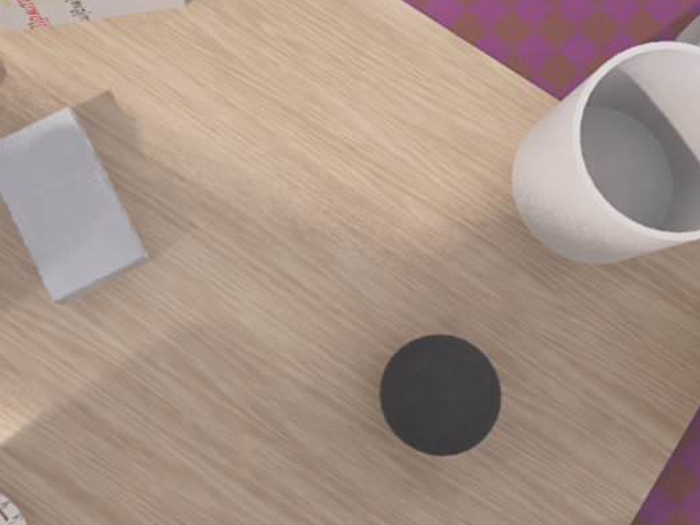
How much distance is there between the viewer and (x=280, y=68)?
1.487 ft

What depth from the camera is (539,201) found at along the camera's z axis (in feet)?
1.390

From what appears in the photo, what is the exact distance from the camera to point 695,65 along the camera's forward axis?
1.281ft

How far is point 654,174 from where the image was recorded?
46.1 cm

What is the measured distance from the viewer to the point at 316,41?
457 mm

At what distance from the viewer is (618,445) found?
44.9 centimetres

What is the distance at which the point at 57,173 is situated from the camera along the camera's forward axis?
0.415 m

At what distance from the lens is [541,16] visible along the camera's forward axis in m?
0.471

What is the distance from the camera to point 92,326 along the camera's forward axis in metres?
0.430
